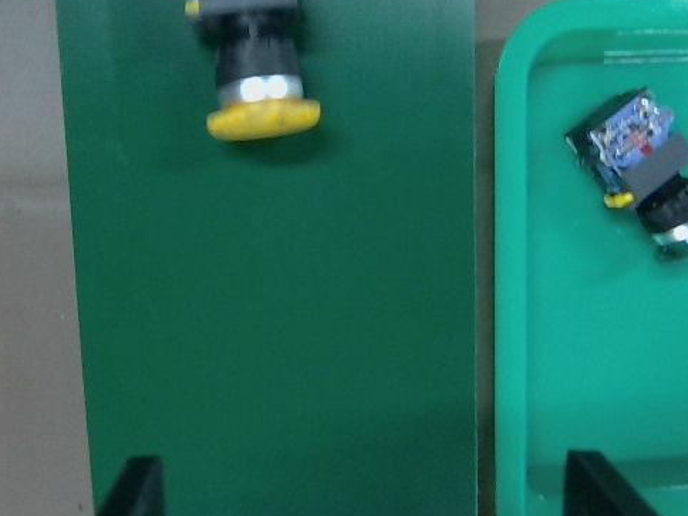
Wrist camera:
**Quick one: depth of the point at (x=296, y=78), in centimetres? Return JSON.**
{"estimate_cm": 21.5}

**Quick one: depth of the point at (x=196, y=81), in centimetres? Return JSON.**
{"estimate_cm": 22.7}

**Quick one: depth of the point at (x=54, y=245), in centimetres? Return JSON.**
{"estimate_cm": 30.2}

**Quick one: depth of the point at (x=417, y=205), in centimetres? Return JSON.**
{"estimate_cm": 24.2}

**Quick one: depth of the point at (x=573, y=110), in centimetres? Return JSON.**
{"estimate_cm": 31.2}

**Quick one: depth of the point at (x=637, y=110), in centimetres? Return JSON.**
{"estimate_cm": 28.6}

